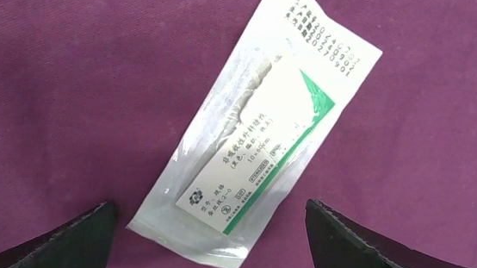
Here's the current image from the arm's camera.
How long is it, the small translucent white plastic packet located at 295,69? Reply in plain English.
The estimated length of the small translucent white plastic packet located at 295,69 is 12.5 centimetres.
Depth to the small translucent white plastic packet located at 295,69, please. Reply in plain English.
By my estimate, the small translucent white plastic packet located at 295,69 is 14.5 centimetres from the camera.
